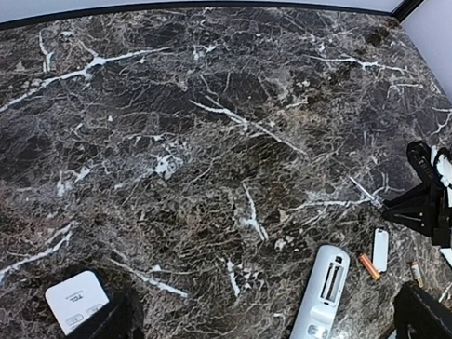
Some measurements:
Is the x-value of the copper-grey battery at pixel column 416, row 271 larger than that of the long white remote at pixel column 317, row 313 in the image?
Yes.

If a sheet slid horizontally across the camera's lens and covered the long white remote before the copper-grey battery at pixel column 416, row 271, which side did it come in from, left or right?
Left.

